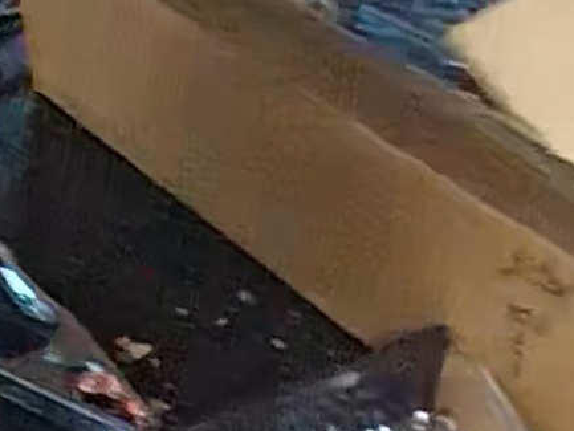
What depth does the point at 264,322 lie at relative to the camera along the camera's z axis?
0.592 m

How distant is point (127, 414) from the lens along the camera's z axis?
502mm

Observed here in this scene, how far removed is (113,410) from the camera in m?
0.502

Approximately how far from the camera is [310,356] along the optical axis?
1.866 ft

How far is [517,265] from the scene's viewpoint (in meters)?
0.438

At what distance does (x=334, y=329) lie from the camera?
58.1 centimetres

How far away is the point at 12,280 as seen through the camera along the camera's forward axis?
1.913ft

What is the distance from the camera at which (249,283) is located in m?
0.609

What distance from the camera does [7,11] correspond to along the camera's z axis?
73.4cm
